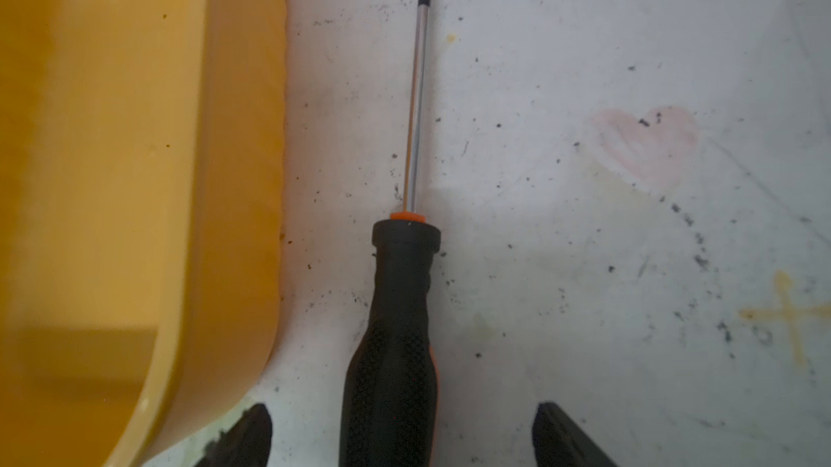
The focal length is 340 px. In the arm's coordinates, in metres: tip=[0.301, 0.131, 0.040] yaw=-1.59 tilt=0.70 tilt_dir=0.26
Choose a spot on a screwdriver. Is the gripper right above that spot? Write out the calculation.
Screwdriver: at (390, 382)
Going straight down, the gripper lands at: (403, 414)
Error right in the picture ~ -0.003 m
Error up in the picture ~ 0.008 m
Picture right, in the arm's axes = (cos(yaw), sin(yaw)) = (cos(-1.59), sin(-1.59)) = (-0.019, -1.000)
Picture up, in the arm's axes = (-sin(yaw), cos(yaw)) = (1.000, -0.019)
Move = error right * picture right + error up * picture up = -0.003 * (-0.019, -1.000) + 0.008 * (1.000, -0.019) = (0.008, 0.003) m
Target = tip + move = (0.301, 0.131) + (0.008, 0.003) = (0.309, 0.134) m
Length of the move = sqrt(0.008**2 + 0.003**2) = 0.009 m
Lined up (within 0.02 m)? 0.009 < 0.02, so yes
